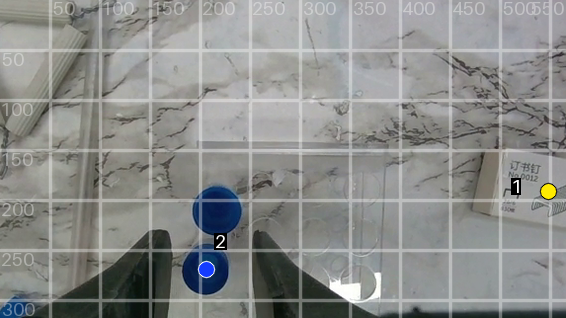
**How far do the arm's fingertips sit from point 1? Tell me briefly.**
Around 152mm to point 1.

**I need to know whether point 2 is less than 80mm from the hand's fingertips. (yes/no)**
yes

